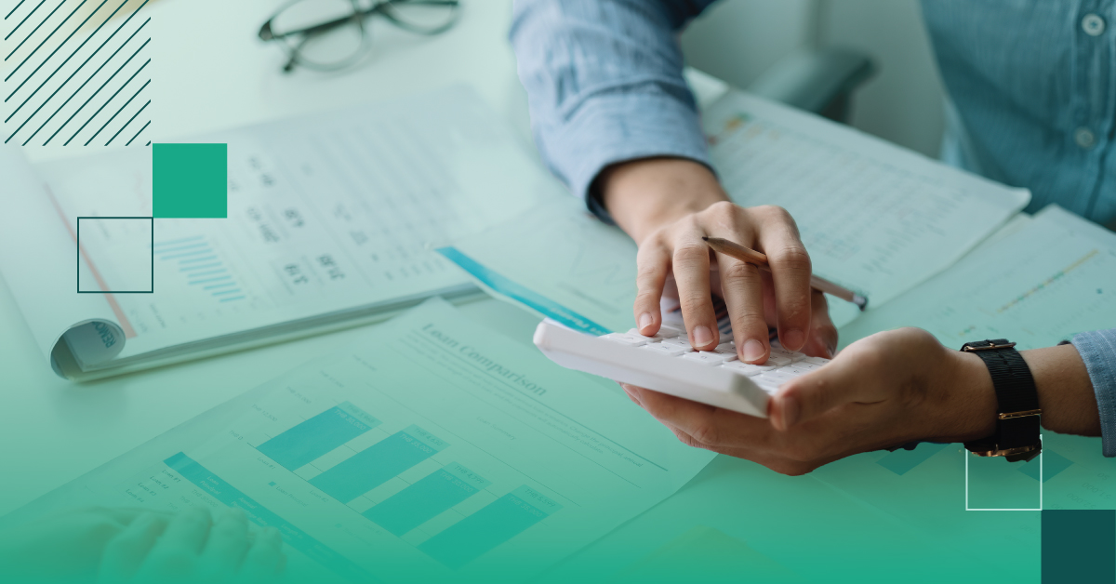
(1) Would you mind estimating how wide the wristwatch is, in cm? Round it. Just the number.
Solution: 4
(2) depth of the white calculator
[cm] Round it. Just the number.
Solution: 50
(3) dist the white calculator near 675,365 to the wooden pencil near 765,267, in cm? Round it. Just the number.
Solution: 17
